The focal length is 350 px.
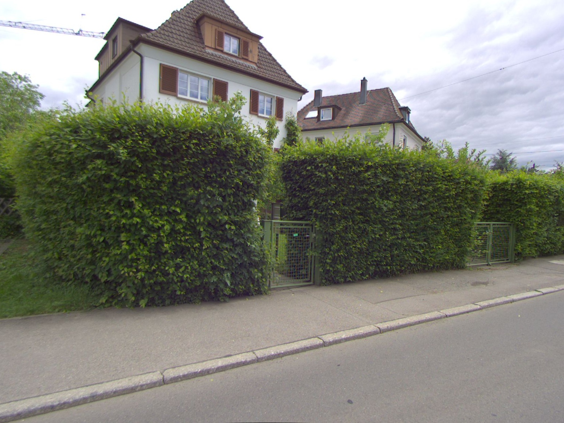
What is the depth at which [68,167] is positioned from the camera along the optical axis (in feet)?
15.7

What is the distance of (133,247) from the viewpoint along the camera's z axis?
4621 mm

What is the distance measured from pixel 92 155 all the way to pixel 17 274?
265 centimetres

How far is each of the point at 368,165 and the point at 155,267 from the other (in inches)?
168

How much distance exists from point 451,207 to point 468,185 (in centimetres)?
67

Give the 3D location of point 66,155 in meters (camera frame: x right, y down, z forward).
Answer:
(-3.02, -0.75, 4.77)

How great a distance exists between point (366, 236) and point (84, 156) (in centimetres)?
505

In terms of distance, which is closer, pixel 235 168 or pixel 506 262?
pixel 235 168

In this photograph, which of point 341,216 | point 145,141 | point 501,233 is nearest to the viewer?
point 145,141

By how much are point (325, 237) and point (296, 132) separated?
2021 millimetres

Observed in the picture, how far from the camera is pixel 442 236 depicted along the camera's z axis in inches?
334

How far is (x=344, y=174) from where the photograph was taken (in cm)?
651

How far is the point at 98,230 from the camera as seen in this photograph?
15.5 feet

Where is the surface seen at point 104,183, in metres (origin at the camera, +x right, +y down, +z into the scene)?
(-2.34, -0.35, 4.50)

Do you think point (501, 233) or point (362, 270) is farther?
point (501, 233)

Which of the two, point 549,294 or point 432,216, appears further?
point 432,216

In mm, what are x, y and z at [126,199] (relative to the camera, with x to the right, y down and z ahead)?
(-2093, -153, 4580)

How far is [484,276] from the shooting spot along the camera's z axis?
8.18 metres

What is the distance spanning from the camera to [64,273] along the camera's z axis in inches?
206

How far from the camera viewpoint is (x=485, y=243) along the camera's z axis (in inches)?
399

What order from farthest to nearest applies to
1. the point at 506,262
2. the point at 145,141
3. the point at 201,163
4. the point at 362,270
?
the point at 506,262
the point at 362,270
the point at 201,163
the point at 145,141

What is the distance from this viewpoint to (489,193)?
11.2 metres

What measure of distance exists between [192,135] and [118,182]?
1168 mm
